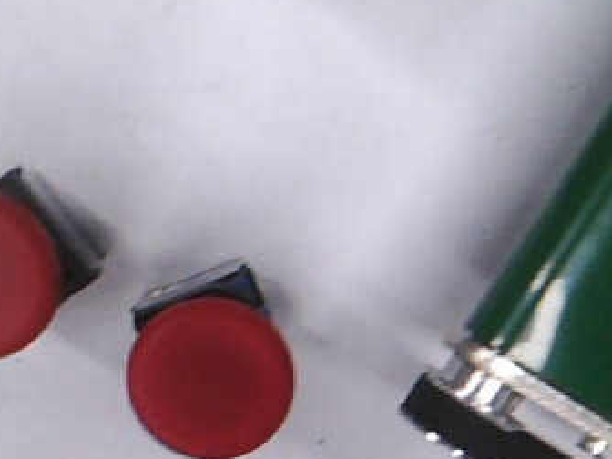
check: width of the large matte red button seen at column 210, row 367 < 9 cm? yes
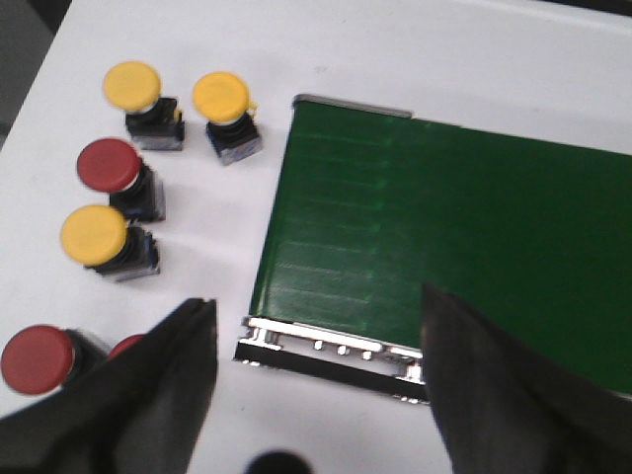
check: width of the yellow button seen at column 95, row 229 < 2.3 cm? no
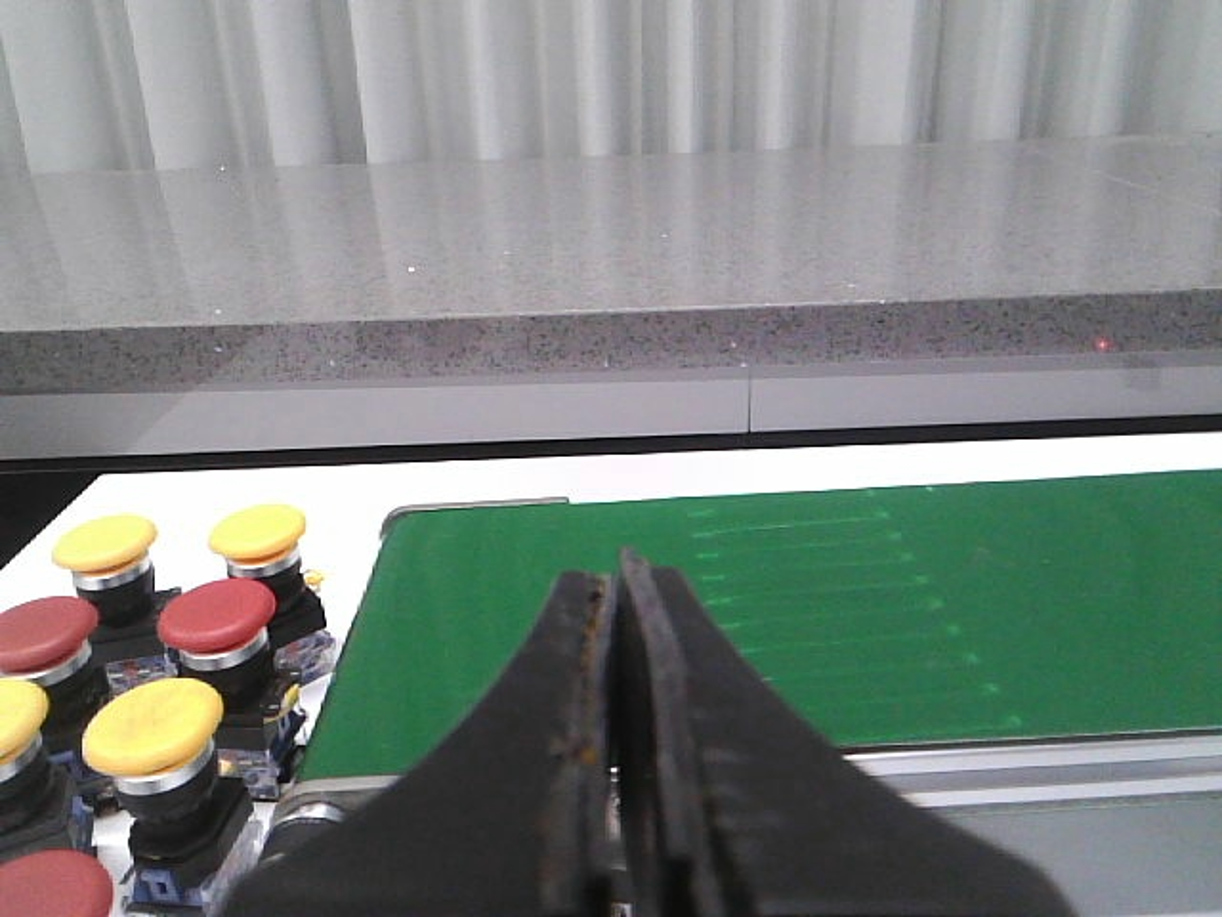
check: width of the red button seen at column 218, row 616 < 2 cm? no
